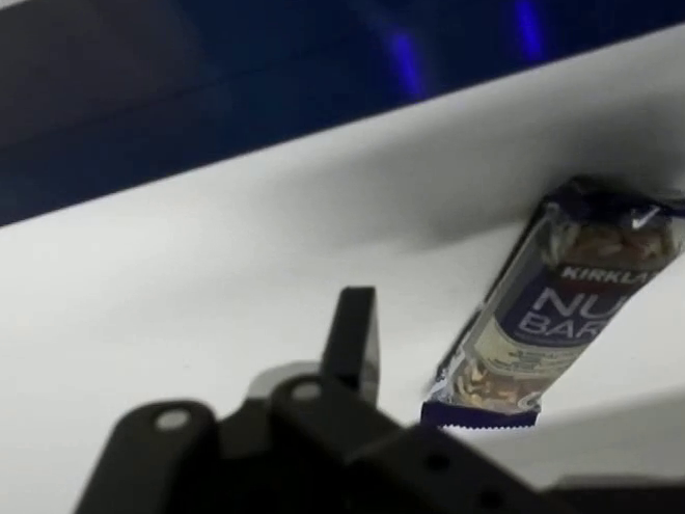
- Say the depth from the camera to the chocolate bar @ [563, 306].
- approximately 195 millimeters
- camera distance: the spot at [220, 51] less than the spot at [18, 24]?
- yes
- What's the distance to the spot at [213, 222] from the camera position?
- approximately 176 millimeters
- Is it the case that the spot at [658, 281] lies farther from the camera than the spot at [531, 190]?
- yes
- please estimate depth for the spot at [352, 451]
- approximately 99 millimeters
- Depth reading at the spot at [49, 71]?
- approximately 191 millimeters
